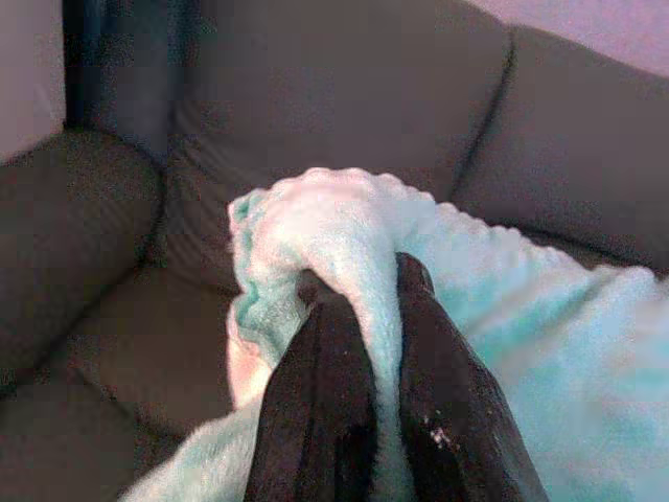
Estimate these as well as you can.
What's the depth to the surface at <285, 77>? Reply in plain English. The depth of the surface at <285, 77> is 60.4 centimetres.
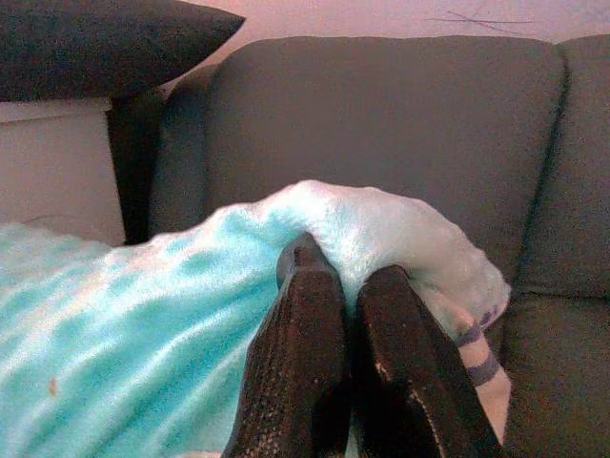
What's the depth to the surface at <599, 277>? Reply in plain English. The depth of the surface at <599, 277> is 46.9 centimetres.
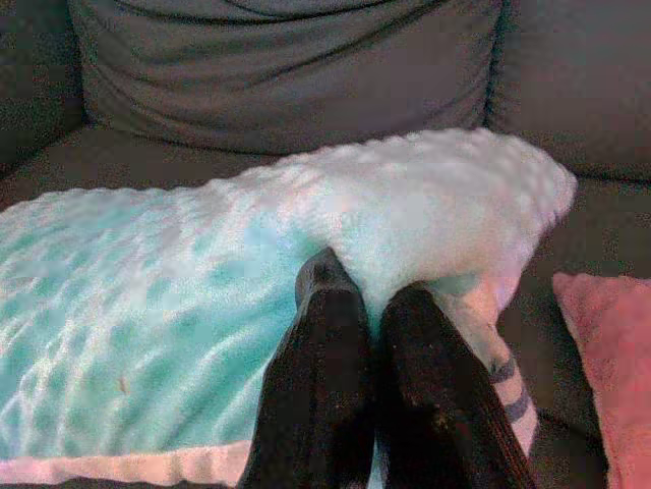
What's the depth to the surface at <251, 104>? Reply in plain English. The depth of the surface at <251, 104> is 43.2 centimetres.
